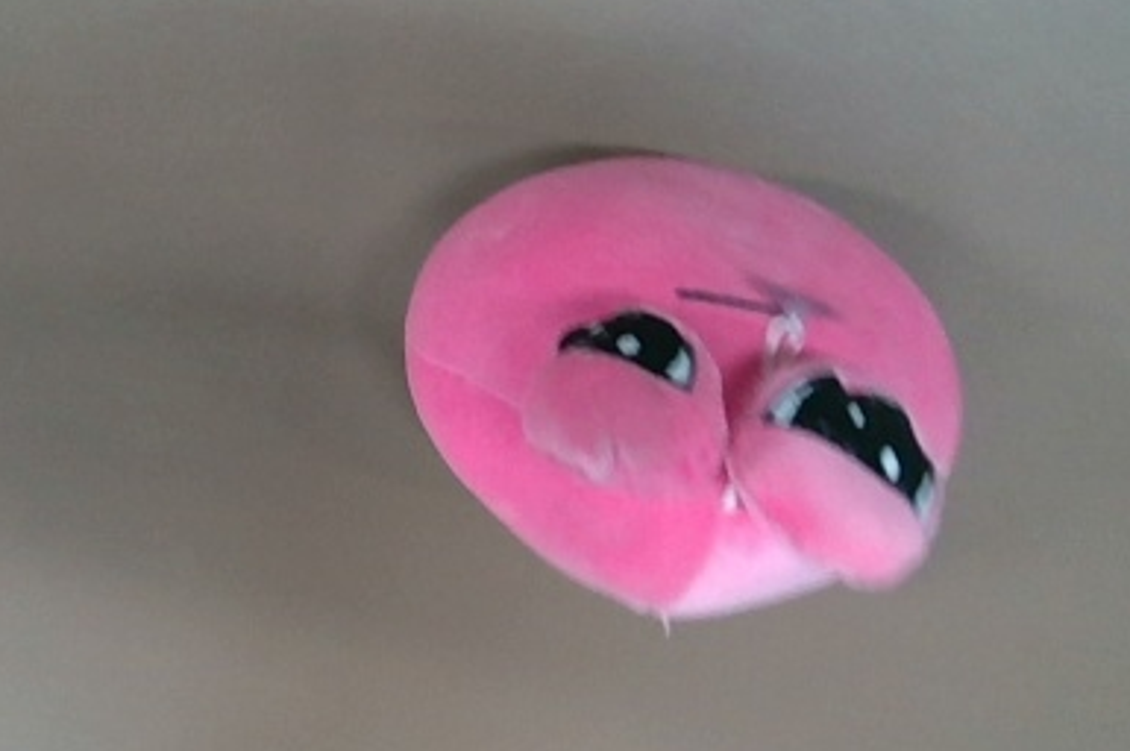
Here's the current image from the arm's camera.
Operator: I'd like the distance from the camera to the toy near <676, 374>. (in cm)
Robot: 28.3 centimeters
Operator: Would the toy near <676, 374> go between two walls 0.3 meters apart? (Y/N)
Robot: Y
